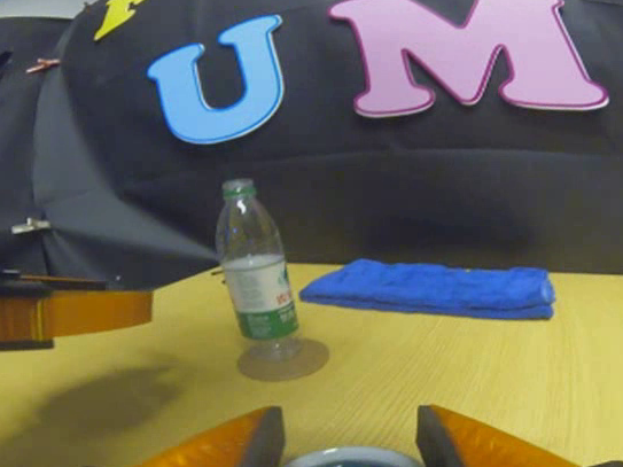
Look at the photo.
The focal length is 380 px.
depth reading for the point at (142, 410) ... 296 millimetres
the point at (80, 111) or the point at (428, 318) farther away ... the point at (80, 111)
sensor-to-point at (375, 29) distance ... 498 millimetres
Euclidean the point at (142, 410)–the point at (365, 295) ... 339 millimetres
